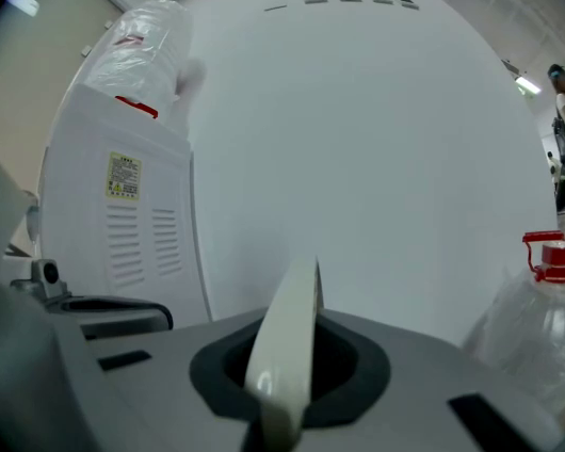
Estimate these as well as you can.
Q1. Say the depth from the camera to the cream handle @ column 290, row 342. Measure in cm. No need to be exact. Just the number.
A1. 6

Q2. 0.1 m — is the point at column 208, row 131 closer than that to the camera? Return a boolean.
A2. False

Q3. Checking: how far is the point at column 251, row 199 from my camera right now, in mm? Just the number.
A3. 317

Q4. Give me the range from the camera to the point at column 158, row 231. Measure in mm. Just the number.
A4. 250

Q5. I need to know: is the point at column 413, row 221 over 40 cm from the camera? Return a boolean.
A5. False

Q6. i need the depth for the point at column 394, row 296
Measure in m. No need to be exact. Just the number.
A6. 0.26

